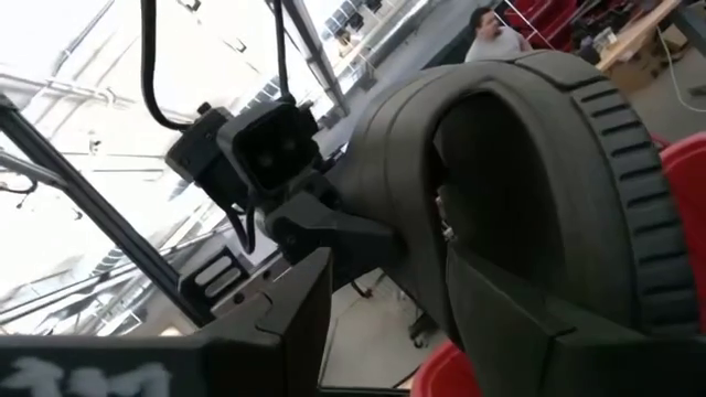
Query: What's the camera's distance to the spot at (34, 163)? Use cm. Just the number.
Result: 70
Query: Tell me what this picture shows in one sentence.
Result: A black gripper is up close to a dark, shoe-like item with a ribbed edge, in a tilted view of a bright workspace with red objects and a person in the background.
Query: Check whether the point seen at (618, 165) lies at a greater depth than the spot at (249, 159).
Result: no
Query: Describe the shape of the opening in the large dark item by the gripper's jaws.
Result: It is a rounded, elongated arch.
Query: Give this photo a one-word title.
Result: Grip
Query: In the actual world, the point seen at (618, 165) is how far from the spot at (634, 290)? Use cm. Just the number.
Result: 3
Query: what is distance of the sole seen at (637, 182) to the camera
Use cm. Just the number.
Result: 10
